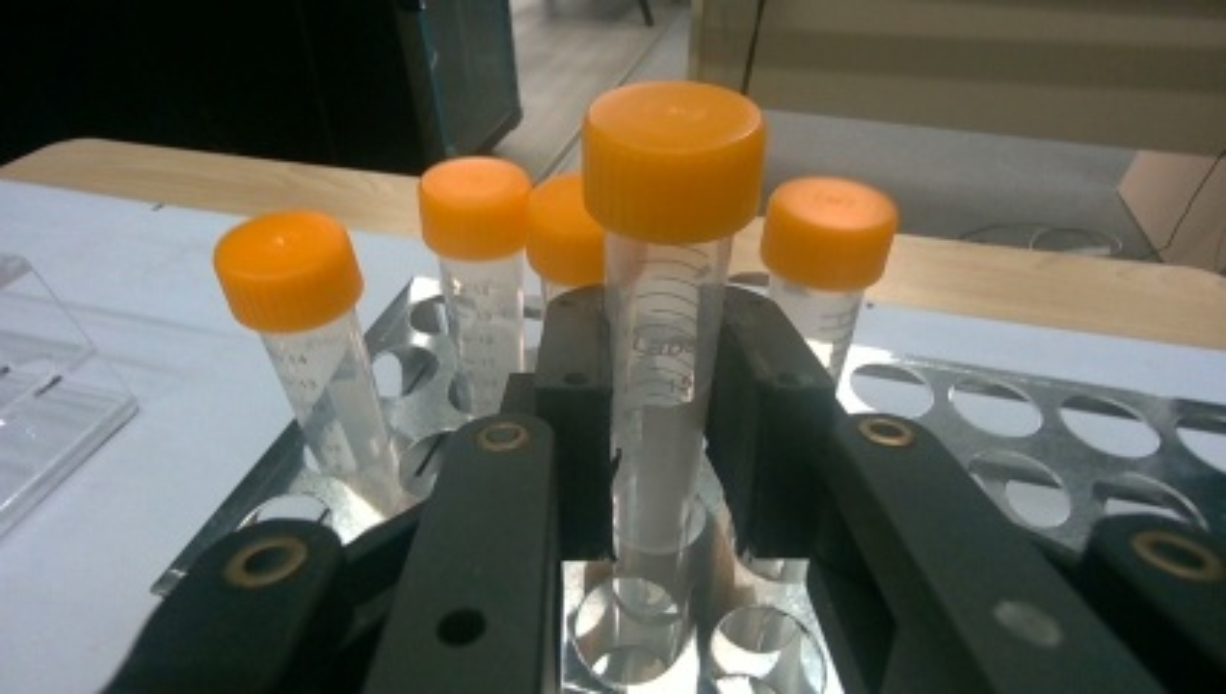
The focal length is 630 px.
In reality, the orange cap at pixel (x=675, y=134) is 1.8 cm wide.
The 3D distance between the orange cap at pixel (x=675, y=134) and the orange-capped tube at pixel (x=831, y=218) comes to 4.8 cm.
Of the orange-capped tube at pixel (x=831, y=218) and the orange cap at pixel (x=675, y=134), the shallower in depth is the orange cap.
